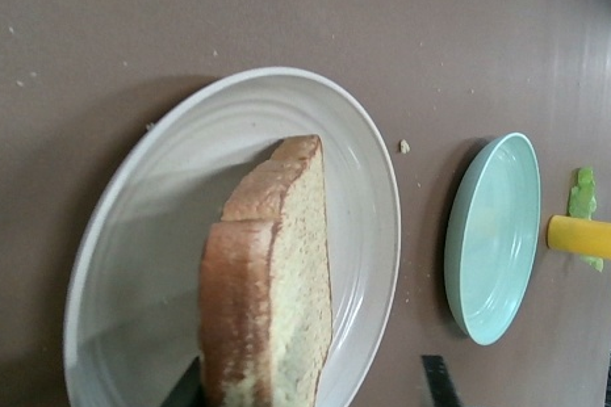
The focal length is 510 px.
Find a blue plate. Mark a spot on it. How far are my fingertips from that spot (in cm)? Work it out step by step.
Where the fingertips would meet: at (320, 379), depth ≈ 16.4 cm
Blue plate: at (496, 214), depth ≈ 50.9 cm
Forward = object depth - fingertip depth = 50.9 - 16.4 = 34.5 cm
Right of the fingertips ≈ 15.4 cm
Down from the fingertips ≈ -3.4 cm
Distance = √(forward² + right² + down²) = √(34.5² + 15.4² + (-3.4)²) = 37.9 cm
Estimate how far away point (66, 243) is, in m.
0.183
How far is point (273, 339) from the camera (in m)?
0.136
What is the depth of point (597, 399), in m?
1.279
